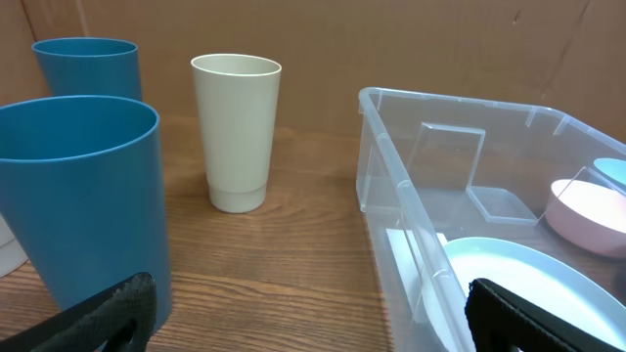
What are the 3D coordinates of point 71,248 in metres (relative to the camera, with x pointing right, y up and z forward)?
(-0.130, -0.039, 0.169)

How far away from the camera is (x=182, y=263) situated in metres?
0.307

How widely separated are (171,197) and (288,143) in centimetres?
22.7

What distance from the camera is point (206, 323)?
0.257 meters

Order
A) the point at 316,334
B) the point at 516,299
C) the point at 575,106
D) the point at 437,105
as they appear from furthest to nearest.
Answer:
the point at 575,106, the point at 437,105, the point at 316,334, the point at 516,299

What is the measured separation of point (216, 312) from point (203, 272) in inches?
1.87

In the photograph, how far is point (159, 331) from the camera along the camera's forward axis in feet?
0.806

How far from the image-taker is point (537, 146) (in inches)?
16.78

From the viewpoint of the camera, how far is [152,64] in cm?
57.2

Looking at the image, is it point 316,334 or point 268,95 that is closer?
point 316,334

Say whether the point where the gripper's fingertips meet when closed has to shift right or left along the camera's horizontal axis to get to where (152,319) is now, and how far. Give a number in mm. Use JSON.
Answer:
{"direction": "left", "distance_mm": 47}

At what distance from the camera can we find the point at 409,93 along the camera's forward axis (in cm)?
41.0

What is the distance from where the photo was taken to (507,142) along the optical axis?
432 millimetres

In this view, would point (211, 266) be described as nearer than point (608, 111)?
Yes

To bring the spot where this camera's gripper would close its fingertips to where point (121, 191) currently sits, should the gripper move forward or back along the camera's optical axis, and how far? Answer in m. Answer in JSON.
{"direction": "forward", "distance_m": 0.072}

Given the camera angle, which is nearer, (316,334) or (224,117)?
(316,334)

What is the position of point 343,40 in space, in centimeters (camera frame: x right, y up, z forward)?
(5.0, 23.0, 53.4)

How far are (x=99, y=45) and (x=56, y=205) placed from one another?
0.899ft

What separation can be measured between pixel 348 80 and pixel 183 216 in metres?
0.366

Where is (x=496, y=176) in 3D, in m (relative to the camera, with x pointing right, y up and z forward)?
(0.265, 0.001, 0.458)

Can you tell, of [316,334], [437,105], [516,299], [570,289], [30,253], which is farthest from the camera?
[437,105]

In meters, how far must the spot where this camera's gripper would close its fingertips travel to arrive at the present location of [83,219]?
0.135

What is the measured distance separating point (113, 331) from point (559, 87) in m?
0.705

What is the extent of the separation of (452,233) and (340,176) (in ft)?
0.570

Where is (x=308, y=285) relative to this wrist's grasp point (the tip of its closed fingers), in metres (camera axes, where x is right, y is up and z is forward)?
(-0.004, -0.069, 0.206)

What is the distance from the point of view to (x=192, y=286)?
28.6cm

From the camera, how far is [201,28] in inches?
21.14
